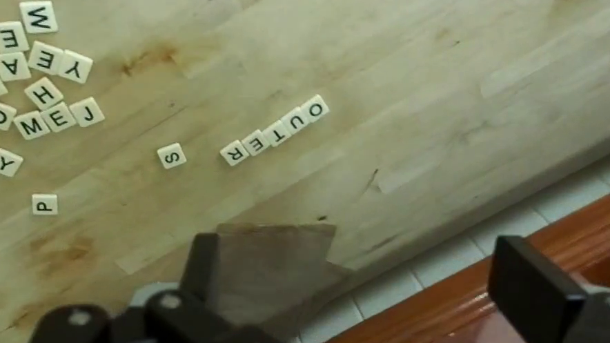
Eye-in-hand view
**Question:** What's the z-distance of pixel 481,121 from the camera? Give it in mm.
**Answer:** 497 mm

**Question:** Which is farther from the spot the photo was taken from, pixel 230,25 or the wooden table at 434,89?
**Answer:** the wooden table at 434,89

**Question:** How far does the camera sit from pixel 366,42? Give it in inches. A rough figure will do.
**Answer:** 16 in

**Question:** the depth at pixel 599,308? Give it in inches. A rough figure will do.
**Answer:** 5 in

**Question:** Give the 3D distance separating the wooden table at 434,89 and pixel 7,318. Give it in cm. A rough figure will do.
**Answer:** 44 cm

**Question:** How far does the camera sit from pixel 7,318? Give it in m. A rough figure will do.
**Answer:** 0.45 m

